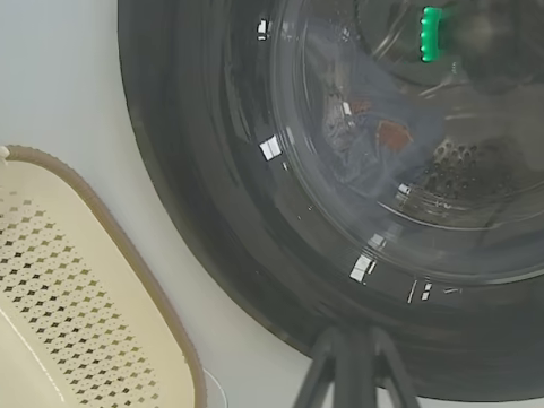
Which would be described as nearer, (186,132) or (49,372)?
(186,132)

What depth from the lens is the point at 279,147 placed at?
0.44 m

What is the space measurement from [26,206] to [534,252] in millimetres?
434

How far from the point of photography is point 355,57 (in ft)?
1.39

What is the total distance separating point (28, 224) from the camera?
0.54 m

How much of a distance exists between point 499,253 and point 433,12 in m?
0.19

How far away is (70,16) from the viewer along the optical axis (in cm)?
47.5

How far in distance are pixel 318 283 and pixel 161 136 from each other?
0.16 m

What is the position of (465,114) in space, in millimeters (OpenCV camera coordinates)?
(146, -68, 409)

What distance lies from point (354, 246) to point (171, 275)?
0.19 metres

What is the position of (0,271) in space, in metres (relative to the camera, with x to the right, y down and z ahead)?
(-0.252, 0.067, 0.564)

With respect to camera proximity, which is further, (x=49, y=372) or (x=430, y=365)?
(x=49, y=372)

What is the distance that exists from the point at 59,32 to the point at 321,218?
0.25 m

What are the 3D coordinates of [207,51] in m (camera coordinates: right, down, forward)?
(-0.041, -0.104, 0.415)

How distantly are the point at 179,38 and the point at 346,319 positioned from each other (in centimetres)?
24.1

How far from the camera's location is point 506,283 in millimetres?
410

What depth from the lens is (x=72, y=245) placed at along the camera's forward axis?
54.1 cm

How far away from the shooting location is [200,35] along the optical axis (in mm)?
412

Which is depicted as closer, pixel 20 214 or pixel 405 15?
pixel 405 15

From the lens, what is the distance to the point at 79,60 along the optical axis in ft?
1.60

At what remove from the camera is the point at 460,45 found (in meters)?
0.40
